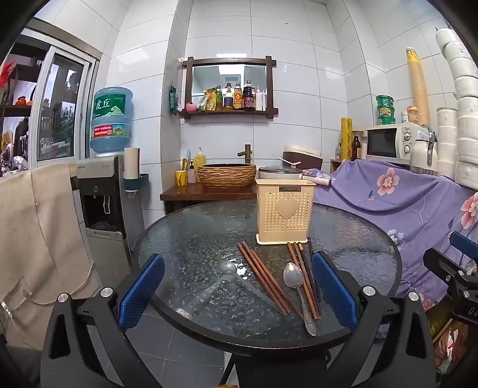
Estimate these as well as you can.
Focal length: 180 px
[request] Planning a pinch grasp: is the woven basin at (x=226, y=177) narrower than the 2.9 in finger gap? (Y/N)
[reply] N
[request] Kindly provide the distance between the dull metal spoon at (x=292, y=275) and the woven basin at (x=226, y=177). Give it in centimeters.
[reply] 80.9
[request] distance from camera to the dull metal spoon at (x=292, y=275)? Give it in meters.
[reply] 0.298
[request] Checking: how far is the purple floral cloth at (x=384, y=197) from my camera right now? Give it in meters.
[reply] 0.733
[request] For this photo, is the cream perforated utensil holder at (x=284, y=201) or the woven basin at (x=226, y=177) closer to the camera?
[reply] cream perforated utensil holder
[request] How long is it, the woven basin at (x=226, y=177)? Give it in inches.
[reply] 13.9
